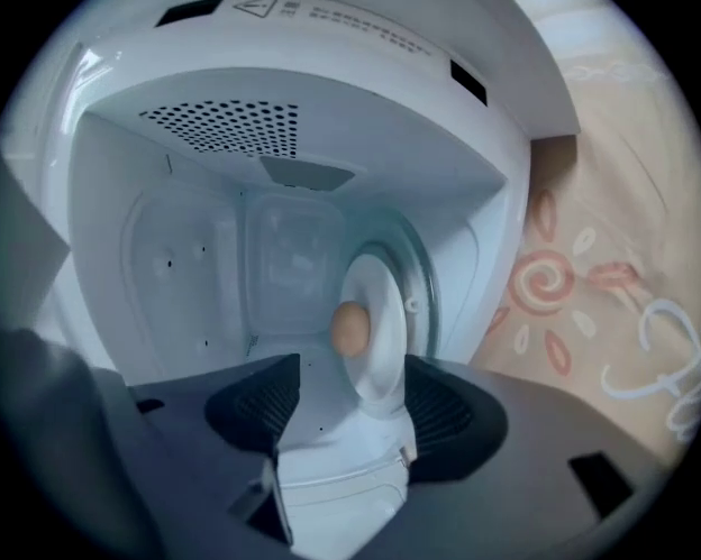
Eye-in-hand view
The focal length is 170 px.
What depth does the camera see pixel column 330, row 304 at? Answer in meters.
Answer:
0.33 m
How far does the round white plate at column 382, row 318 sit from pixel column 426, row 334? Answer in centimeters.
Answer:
4 cm
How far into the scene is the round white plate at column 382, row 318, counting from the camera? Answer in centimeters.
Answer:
16 cm
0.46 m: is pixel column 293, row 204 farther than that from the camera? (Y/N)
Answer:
N
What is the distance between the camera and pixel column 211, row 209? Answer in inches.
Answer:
6 in
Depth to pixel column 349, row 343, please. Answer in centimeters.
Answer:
17 cm
